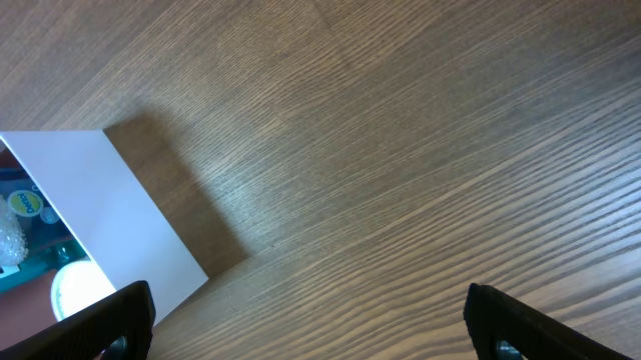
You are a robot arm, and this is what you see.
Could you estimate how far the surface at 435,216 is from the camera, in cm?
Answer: Its depth is about 27.2 cm.
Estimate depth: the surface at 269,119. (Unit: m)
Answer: Depth: 0.290 m.
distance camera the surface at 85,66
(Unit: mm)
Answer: It's 324 mm away.
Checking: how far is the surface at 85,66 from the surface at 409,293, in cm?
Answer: Around 38.3 cm.
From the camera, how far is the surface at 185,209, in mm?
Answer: Estimated at 324 mm.
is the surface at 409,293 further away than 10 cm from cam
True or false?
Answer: True.
